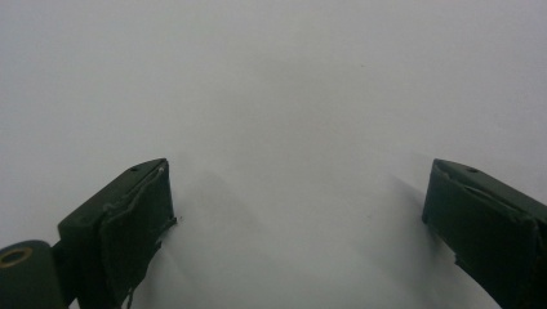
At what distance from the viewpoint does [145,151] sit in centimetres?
12.6

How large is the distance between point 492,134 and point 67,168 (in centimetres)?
19.0

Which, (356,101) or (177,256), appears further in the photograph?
(356,101)

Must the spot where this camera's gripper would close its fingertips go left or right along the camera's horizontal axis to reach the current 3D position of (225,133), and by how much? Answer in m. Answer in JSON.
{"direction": "left", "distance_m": 0.031}

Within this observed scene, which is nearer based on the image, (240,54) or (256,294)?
(256,294)

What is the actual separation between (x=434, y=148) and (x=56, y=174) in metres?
0.165

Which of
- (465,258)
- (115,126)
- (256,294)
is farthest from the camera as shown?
(115,126)

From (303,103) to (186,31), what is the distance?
80 millimetres

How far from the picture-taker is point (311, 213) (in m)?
0.115

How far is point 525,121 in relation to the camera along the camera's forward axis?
0.426ft

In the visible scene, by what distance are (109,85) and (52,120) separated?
30 mm

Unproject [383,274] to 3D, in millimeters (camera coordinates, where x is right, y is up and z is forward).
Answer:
(42, -46, 105)

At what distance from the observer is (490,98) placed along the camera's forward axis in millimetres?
136

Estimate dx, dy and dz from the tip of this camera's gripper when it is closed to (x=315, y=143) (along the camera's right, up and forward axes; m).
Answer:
(0.010, 0.011, 0.016)

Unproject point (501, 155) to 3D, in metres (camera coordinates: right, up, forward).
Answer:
(0.101, 0.000, 0.123)

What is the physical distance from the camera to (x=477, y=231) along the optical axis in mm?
66

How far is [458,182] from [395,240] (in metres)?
0.045

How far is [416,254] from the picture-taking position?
0.108 m

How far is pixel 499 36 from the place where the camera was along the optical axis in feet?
0.480

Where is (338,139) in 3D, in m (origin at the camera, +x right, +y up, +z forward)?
(0.030, 0.007, 0.129)

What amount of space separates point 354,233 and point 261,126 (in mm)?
62

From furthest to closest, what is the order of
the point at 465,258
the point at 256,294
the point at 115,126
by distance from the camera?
the point at 115,126, the point at 256,294, the point at 465,258

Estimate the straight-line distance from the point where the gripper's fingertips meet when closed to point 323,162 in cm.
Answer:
1.8

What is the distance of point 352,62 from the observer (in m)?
0.145

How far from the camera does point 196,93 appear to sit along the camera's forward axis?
140mm

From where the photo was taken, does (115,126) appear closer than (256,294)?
No

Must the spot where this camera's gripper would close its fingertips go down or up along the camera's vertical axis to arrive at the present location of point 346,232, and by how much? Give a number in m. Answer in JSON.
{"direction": "down", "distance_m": 0.025}
